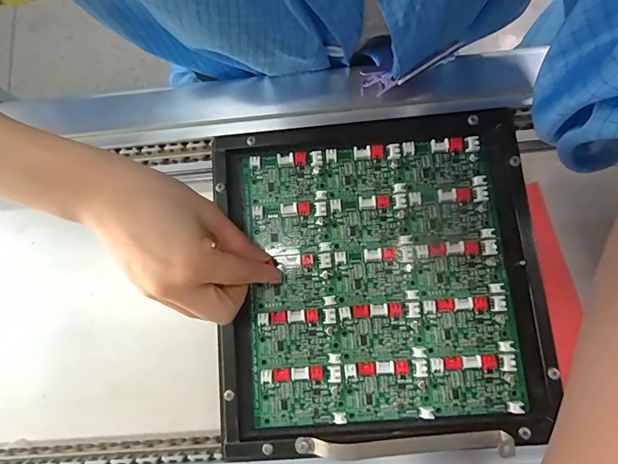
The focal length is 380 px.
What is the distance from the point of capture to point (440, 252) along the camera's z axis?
0.910ft

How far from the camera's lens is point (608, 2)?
0.426 feet

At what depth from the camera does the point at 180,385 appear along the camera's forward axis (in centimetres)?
36.8

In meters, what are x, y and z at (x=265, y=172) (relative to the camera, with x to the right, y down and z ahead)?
(-0.034, -0.046, 0.298)

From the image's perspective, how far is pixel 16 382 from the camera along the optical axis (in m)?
0.368

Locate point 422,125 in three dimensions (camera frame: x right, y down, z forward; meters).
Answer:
(0.088, -0.082, 0.294)

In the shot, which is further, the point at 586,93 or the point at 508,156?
the point at 508,156

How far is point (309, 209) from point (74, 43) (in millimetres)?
1015

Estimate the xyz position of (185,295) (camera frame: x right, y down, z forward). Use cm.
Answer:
(-7.0, 3.6, 22.0)

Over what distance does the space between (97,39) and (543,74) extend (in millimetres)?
1157

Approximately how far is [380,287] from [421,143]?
11.4 cm

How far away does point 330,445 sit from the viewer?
0.807ft

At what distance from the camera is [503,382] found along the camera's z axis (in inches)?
10.21

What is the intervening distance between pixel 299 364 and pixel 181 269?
0.115m

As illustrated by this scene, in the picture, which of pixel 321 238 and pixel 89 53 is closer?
pixel 321 238

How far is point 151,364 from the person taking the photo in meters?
0.373

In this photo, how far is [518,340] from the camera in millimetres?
262

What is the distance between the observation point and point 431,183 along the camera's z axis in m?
0.288

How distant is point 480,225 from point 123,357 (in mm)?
346

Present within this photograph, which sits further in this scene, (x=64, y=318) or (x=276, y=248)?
(x=64, y=318)

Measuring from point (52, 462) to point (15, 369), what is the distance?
0.475ft

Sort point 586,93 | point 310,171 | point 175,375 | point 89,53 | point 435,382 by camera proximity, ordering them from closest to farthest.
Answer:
point 586,93
point 435,382
point 310,171
point 175,375
point 89,53

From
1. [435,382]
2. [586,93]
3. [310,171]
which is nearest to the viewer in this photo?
[586,93]
